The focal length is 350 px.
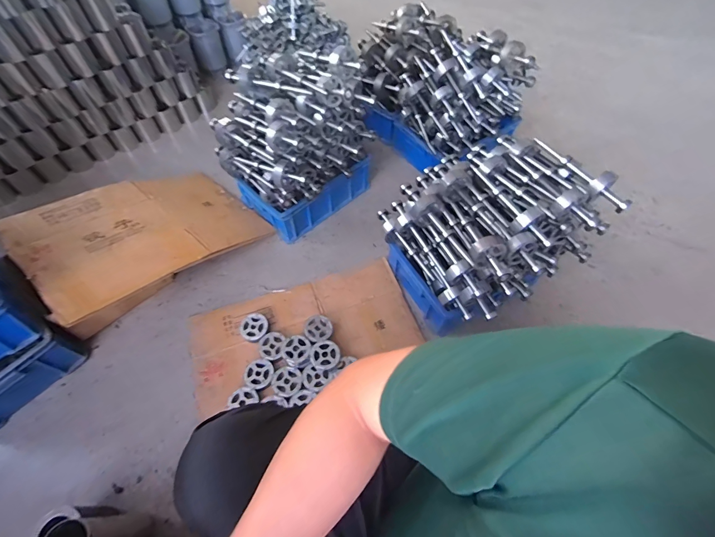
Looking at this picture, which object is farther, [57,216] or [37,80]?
[37,80]

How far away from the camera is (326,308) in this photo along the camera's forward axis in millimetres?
1049

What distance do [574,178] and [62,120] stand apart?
1656 millimetres

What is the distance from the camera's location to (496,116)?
1.246 m

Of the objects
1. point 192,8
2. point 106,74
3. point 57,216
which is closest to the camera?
point 57,216

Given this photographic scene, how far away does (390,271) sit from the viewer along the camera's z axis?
1104mm

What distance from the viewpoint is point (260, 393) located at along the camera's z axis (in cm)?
89.1

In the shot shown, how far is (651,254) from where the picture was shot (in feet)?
3.894

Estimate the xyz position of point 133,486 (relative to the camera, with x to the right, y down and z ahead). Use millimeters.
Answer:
(-510, 497, 804)

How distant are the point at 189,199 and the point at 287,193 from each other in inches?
17.35

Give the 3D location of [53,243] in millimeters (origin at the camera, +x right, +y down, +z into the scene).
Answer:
(-819, -67, 949)

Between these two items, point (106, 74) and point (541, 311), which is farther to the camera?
point (106, 74)

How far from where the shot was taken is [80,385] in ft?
3.017

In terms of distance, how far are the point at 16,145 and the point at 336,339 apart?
1.308 metres

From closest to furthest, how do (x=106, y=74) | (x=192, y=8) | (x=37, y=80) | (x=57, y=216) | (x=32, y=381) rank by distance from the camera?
(x=32, y=381) → (x=57, y=216) → (x=37, y=80) → (x=106, y=74) → (x=192, y=8)

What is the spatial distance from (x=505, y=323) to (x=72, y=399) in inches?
46.19

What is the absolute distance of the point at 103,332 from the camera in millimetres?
999

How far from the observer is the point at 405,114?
1.251 meters

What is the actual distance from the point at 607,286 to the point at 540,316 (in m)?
0.284

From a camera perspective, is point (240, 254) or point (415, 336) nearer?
point (415, 336)

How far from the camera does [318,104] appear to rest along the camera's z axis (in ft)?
3.091

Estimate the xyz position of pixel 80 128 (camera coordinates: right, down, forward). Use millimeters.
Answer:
(-1029, -520, 1309)
